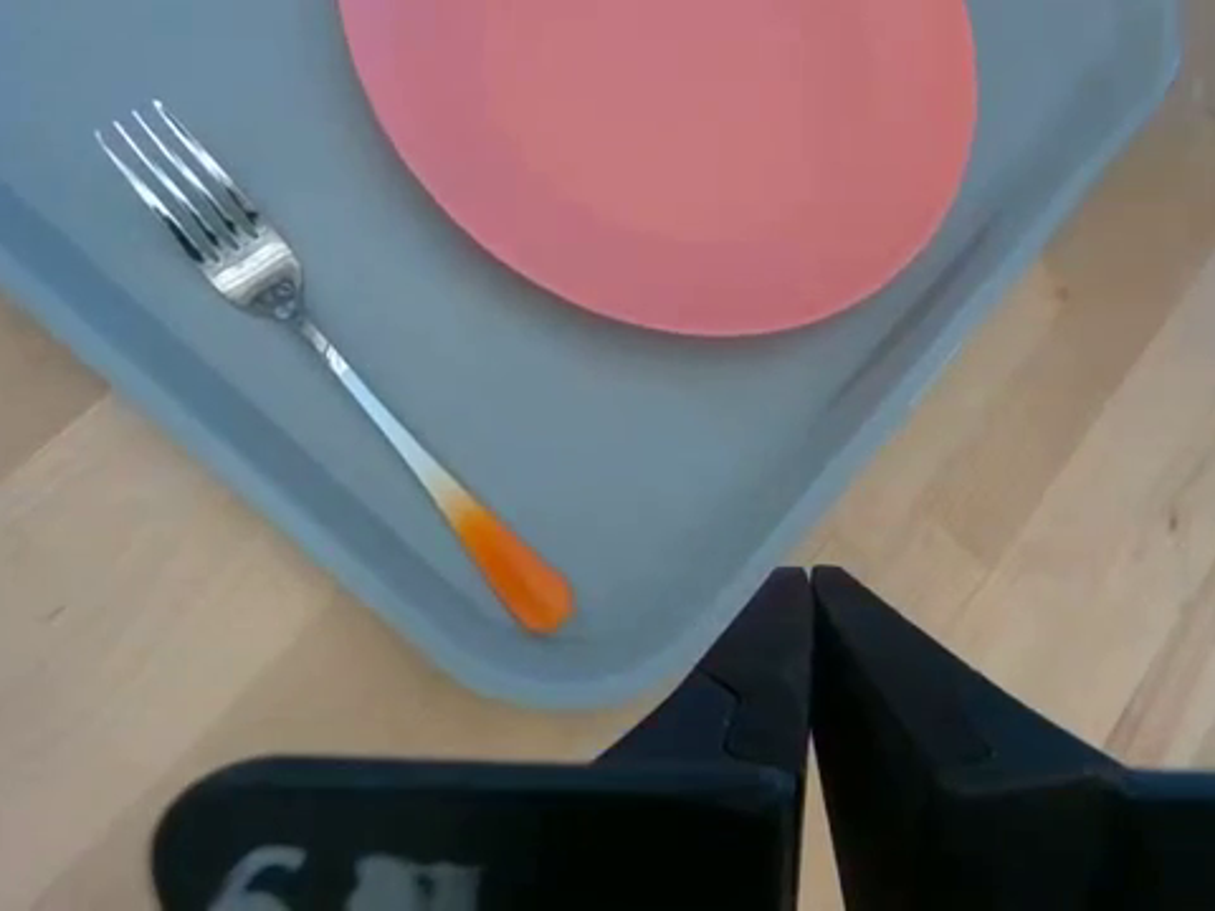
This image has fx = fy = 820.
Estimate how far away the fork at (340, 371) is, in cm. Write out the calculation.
Actual size ≈ 21.1 cm
Endpoints: (137, 132), (559, 628)
Apparent size = √((559 − 137)² + (628 − 132)²) = 651 px
Depth = focal length × actual size ÷ apparent size = 820 × 21.1 ÷ 651 = 26.6 cm
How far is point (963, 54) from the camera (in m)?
0.350
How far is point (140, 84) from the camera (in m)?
0.262
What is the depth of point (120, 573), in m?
0.249
